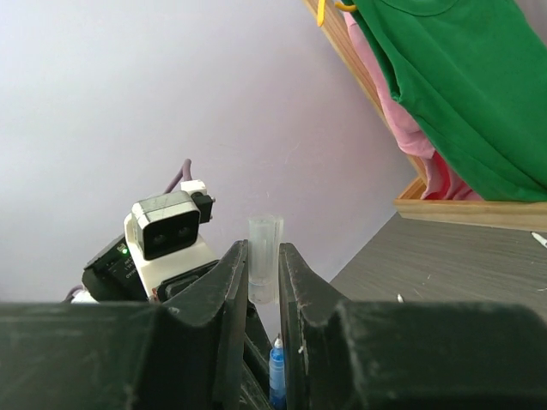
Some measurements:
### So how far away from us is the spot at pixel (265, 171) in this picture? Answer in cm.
Roughly 82.8 centimetres from the viewpoint.

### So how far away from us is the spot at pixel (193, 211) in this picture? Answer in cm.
Roughly 23.5 centimetres from the viewpoint.

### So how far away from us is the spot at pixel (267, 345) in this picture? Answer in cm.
Roughly 22.2 centimetres from the viewpoint.

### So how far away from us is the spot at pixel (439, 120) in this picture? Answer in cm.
Roughly 48.4 centimetres from the viewpoint.

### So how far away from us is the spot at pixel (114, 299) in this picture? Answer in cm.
Roughly 27.8 centimetres from the viewpoint.

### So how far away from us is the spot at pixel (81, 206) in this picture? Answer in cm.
Roughly 70.8 centimetres from the viewpoint.

